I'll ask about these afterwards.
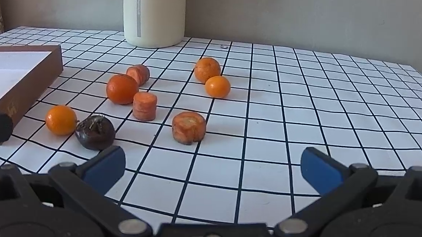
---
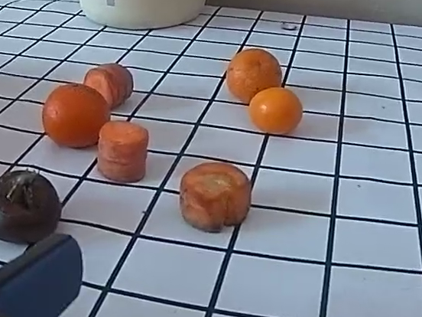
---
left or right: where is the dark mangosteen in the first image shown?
left
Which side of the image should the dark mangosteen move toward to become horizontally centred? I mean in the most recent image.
right
